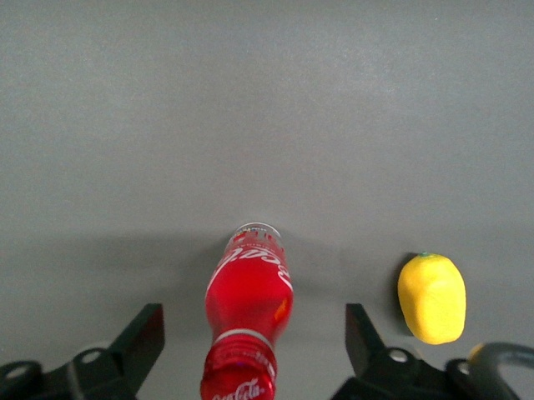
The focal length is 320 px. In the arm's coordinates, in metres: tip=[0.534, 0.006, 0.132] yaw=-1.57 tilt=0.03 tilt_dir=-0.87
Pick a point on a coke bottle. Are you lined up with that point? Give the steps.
Coke bottle: pixel (249, 293)
Where the gripper would land: (250, 310)
Gap right in the picture: about -0.001 m
Gap up in the picture: about 0.004 m
Picture right, in the arm's axes = (cos(yaw), sin(yaw)) = (cos(-1.57), sin(-1.57)) = (0.001, -1.000)
Picture up, in the arm's axes = (-sin(yaw), cos(yaw)) = (1.000, 0.001)
Move = gap right * picture right + gap up * picture up = -0.001 * (0.001, -1.000) + 0.004 * (1.000, 0.001) = (0.004, 0.001) m
Target = tip + move = (0.534, 0.006) + (0.004, 0.001) = (0.538, 0.007) m
Length of the move = sqrt(0.004^2 + 0.001^2) = 0.004 m
Lined up (within 0.02 m)? 0.004 < 0.02, so yes
